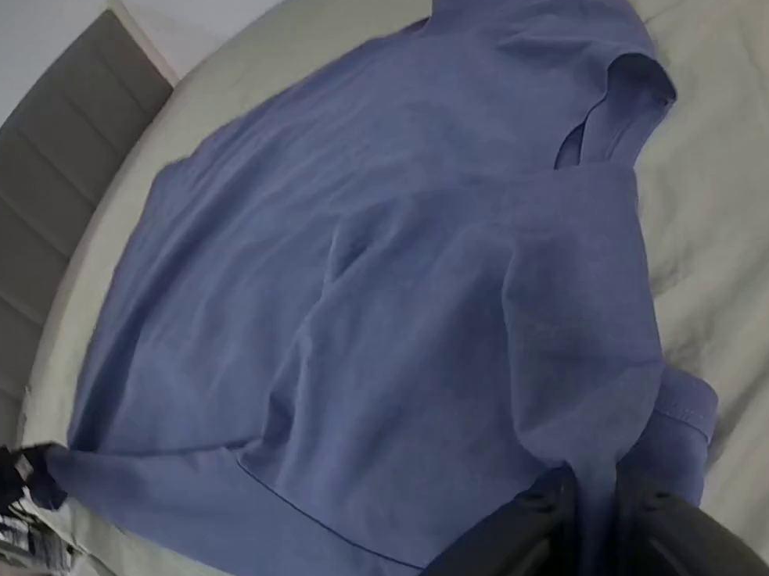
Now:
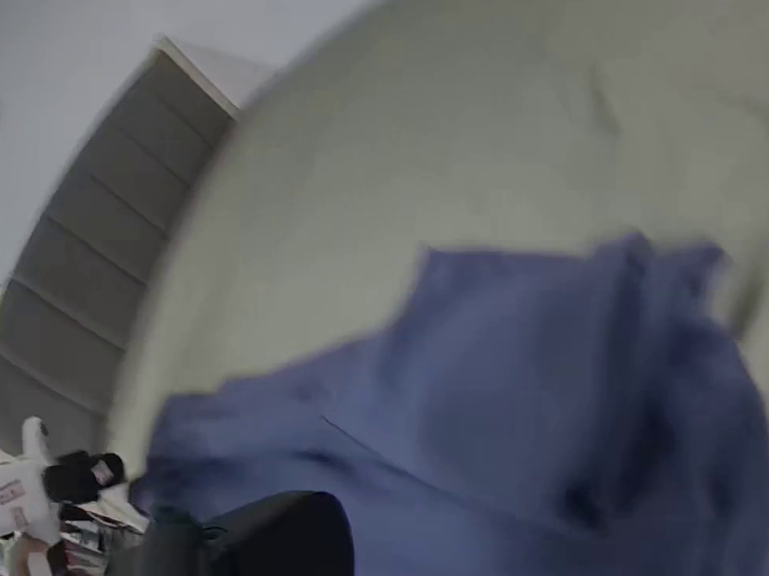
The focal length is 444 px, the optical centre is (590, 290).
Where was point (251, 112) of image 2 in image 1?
[191, 77]
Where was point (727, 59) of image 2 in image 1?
[693, 25]
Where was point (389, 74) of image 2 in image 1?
[332, 38]
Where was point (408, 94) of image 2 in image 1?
[347, 55]
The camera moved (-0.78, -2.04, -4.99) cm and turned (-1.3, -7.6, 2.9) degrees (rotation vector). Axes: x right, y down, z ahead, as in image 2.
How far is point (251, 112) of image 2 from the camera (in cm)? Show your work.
In image 1: (191, 77)
Lens distortion: too large to triangulate
Estimated depth ≈ 86.9 cm
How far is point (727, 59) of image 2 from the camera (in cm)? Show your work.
In image 1: (693, 25)
Lens distortion: too large to triangulate
Estimated depth ≈ 32.5 cm
